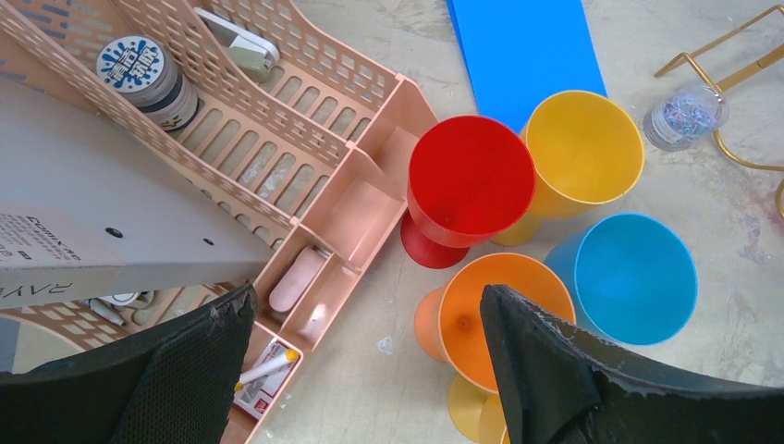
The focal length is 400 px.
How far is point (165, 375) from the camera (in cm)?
8.8
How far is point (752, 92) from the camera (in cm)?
49.2
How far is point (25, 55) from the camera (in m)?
0.311
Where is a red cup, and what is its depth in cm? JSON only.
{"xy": [471, 175], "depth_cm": 30.8}
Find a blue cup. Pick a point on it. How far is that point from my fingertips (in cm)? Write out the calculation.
Where the fingertips would meet: pixel (377, 293), depth ≈ 14.8 cm
Blue cup: pixel (621, 264), depth ≈ 30.1 cm
Ahead = object depth - fingertip depth = 30.1 - 14.8 = 15.3 cm
Right of the fingertips ≈ 17.8 cm
Down from the fingertips ≈ 0.4 cm
Straight-line distance = √(ahead² + right² + down²) = √(15.3² + 17.8² + 0.4²) = 23.5 cm
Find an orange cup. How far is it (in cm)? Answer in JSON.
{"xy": [502, 272], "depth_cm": 26.5}
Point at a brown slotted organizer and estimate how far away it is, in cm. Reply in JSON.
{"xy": [292, 148], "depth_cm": 42.2}
